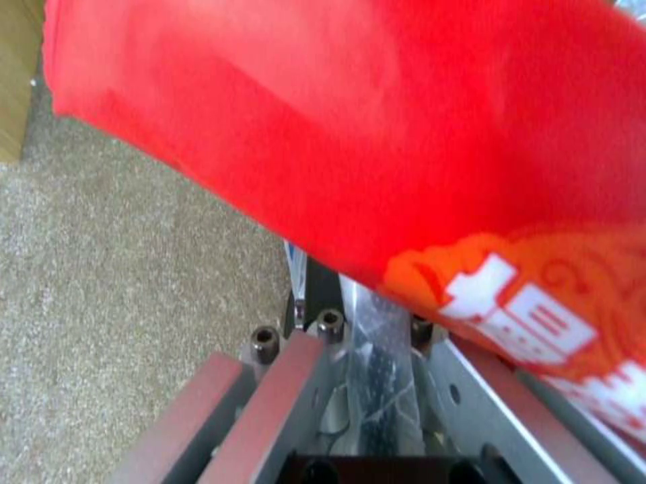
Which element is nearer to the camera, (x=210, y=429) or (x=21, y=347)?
(x=210, y=429)

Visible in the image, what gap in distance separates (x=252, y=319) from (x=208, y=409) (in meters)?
0.266

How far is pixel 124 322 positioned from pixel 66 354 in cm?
5.0

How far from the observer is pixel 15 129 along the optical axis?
0.308 metres

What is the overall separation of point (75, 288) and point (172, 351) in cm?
9.9

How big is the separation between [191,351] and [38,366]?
0.421 feet

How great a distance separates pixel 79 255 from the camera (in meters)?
0.310

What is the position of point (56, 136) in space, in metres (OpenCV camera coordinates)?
(-0.266, -0.082, 0.326)

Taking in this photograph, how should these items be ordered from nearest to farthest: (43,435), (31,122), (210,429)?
1. (210,429)
2. (43,435)
3. (31,122)

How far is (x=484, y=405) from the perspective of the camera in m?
0.075

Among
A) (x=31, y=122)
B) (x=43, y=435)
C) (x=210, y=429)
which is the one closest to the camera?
(x=210, y=429)

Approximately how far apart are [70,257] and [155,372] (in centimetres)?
11.5

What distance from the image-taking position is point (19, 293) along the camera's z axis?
0.294 meters

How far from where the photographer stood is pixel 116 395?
296mm

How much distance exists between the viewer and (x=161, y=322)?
0.315 meters

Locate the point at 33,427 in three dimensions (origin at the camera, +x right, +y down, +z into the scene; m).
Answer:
(-0.246, 0.118, 0.278)

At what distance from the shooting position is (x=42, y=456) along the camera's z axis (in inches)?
10.86

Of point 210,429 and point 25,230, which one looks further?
point 25,230

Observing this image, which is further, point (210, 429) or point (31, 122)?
point (31, 122)

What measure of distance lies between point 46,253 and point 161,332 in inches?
4.73

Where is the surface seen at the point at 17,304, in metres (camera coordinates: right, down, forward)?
(-0.273, 0.041, 0.292)

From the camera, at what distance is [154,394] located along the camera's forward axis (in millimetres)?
302

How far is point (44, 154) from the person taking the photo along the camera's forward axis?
0.320 metres
